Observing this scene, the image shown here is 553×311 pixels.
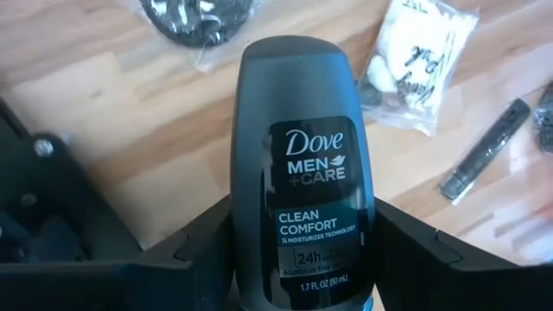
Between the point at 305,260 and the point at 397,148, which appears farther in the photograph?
the point at 397,148

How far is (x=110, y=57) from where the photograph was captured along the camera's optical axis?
18.8 centimetres

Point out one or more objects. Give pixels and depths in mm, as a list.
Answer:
- black stick [484,150]: 302 mm
- dark grey Dove roll-on bottle [301,164]: 73 mm
- packet [203,22]: 190 mm

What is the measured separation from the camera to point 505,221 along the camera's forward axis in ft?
1.16

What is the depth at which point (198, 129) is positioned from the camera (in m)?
0.22

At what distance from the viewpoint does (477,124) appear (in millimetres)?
290

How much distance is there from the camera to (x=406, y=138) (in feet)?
0.89

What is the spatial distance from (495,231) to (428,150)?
17.5 centimetres

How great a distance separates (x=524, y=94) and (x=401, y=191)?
16.8cm

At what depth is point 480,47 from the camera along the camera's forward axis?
261 millimetres

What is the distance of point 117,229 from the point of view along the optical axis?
206 millimetres

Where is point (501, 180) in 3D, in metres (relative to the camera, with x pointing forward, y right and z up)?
(0.326, 0.263, -0.026)

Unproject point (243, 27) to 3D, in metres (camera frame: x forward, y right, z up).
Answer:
(0.204, -0.026, 0.096)

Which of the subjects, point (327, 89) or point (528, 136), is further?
point (528, 136)

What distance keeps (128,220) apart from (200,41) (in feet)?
0.50

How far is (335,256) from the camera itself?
7.6 cm

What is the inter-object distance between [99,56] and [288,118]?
0.585 ft

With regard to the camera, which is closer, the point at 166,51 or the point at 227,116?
the point at 166,51
